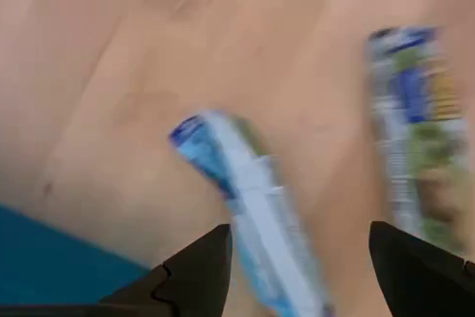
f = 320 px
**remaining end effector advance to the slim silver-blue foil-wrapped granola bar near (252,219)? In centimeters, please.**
Roughly 4.1 centimeters.

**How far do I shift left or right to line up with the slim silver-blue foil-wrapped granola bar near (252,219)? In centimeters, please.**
Left: 1.9 centimeters.

